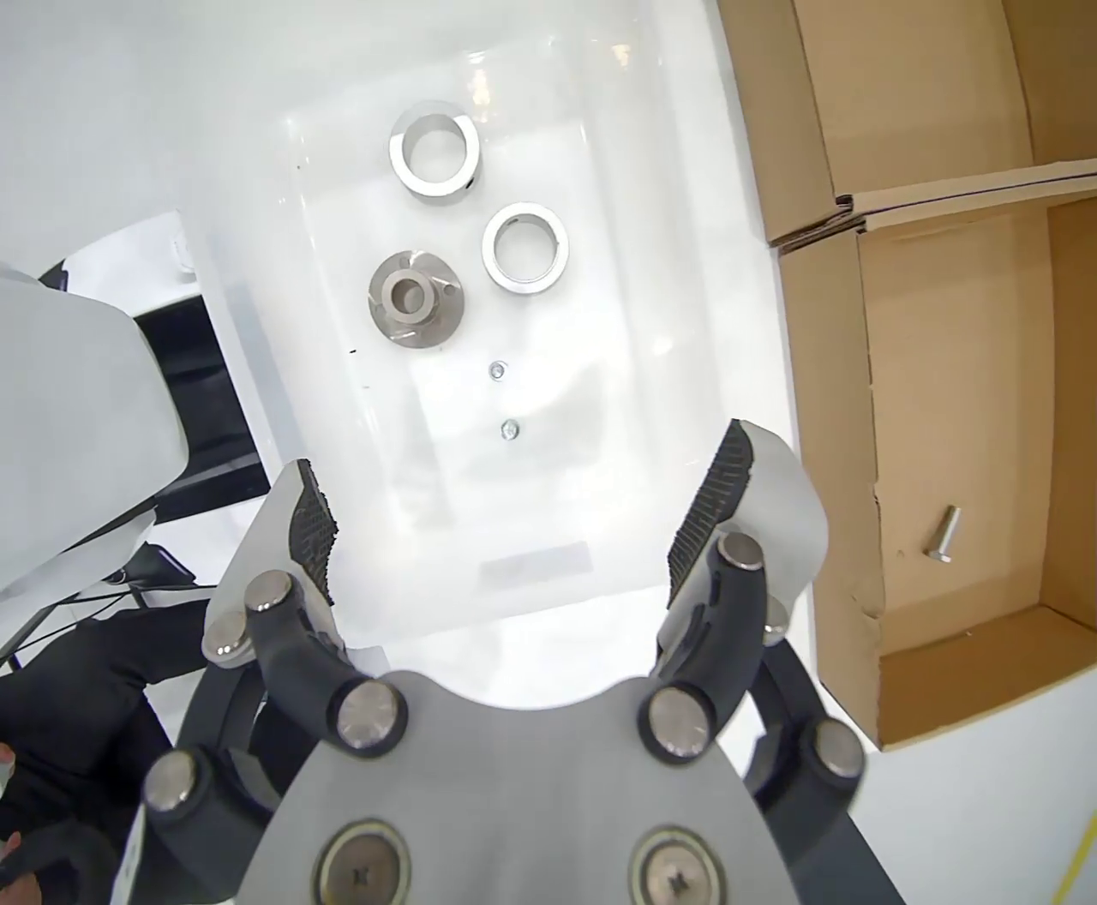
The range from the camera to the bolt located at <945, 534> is 26.8 centimeters.
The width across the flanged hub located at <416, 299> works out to 5.5 centimeters.
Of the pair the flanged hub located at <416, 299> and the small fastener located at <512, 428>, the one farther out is the small fastener.
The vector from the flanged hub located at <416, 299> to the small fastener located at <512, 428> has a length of 9.6 centimeters.
